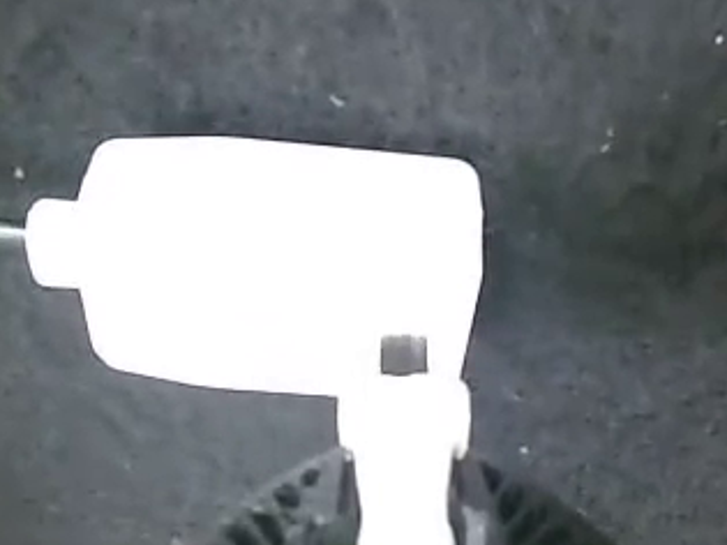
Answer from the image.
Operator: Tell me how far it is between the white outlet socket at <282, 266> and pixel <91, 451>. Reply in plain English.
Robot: Pixel <91, 451> lies at a distance from the white outlet socket at <282, 266> of about 2.6 inches.
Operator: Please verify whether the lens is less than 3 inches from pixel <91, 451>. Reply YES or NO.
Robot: NO.
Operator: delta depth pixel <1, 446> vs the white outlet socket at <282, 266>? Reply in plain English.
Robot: Along the optical axis, pixel <1, 446> is offset behind the white outlet socket at <282, 266> by 1.9 inches.
